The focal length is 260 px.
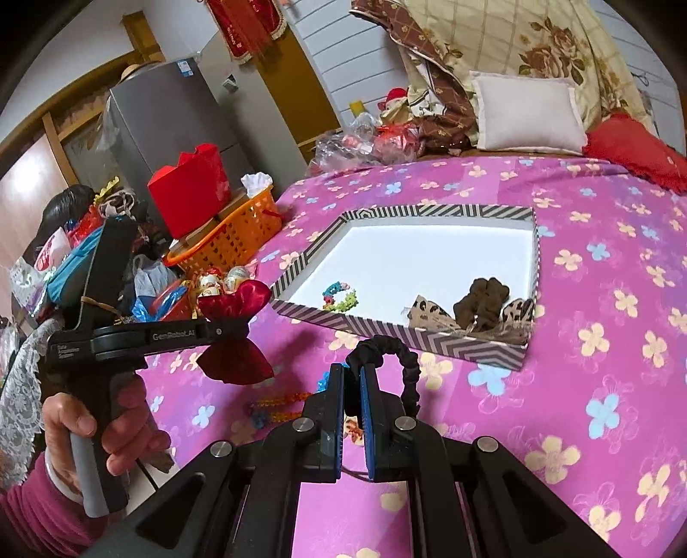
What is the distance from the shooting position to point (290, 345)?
32.7 cm

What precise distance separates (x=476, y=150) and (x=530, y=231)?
645mm

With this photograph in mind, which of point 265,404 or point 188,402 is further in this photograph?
point 188,402

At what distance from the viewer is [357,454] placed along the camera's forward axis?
0.642 ft

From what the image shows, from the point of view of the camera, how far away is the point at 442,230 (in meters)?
0.369

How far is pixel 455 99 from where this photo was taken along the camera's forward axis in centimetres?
67.1

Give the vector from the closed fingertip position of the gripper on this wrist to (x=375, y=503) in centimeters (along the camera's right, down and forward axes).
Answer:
(2.2, 11.4, 3.0)

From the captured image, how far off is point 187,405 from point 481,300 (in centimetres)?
40.0

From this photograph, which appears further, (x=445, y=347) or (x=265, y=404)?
(x=265, y=404)

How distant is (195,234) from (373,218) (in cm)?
37.5

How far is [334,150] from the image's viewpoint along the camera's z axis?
0.862m

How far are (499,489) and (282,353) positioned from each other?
0.989 ft

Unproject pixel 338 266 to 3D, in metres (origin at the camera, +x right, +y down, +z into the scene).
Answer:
(-0.011, -0.059, 0.409)

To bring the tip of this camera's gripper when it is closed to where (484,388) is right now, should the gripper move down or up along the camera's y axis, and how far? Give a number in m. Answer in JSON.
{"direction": "down", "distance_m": 0.033}

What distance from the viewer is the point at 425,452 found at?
61mm

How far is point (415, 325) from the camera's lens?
23.9cm

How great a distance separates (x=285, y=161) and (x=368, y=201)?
120.2 cm

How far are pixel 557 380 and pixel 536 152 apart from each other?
801 millimetres

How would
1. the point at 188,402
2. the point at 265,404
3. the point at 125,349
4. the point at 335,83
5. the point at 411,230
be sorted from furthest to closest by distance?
the point at 335,83 > the point at 411,230 > the point at 188,402 > the point at 265,404 > the point at 125,349

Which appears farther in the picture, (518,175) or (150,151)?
(150,151)

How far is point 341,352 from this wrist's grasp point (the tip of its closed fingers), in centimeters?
15.8

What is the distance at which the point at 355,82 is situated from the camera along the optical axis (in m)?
0.920

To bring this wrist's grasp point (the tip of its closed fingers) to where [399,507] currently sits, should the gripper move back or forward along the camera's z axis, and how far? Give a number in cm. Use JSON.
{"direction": "forward", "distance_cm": 2.1}

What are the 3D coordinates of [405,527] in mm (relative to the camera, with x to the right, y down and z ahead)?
(42, 159, 136)

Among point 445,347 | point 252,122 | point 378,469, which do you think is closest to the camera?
point 378,469

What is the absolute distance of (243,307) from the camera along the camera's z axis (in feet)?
0.799

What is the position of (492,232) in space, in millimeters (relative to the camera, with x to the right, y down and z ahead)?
(205, -101, 321)
